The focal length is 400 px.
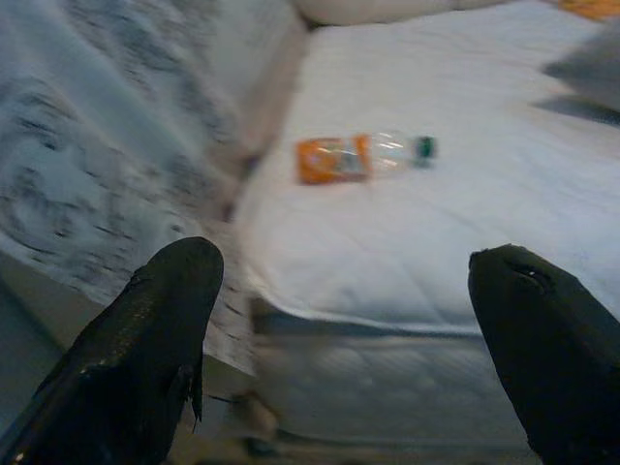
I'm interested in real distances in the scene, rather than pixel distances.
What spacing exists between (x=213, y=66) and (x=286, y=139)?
17.2 cm

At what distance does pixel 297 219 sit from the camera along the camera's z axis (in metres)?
0.51

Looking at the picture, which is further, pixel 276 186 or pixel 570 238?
pixel 276 186

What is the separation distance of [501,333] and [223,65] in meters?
0.59

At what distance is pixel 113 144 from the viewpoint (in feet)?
1.07

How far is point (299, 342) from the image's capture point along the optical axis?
1.535ft

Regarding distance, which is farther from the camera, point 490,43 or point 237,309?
point 490,43

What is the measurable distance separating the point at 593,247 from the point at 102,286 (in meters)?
0.47

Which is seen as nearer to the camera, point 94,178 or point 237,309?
point 94,178

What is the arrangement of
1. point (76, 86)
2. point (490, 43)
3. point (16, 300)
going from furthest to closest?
1. point (490, 43)
2. point (16, 300)
3. point (76, 86)

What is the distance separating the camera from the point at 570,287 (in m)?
0.07

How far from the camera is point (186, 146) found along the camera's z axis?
437 millimetres

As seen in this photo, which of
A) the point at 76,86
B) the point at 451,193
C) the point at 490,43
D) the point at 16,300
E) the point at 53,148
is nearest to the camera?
the point at 53,148

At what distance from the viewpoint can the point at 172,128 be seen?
417 millimetres

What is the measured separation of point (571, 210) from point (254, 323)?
0.39m

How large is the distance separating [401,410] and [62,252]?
45.3 centimetres

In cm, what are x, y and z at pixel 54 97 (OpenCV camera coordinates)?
(-18.0, -9.5, 27.5)

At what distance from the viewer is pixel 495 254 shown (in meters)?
0.09

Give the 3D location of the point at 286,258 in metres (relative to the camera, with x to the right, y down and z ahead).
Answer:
(-0.031, 0.029, 0.465)

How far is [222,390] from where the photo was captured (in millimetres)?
416

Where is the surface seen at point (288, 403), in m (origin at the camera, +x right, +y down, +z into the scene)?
(-0.034, 0.234, 0.544)

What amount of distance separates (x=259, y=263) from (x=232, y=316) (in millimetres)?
95

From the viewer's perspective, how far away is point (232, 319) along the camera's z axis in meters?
0.38
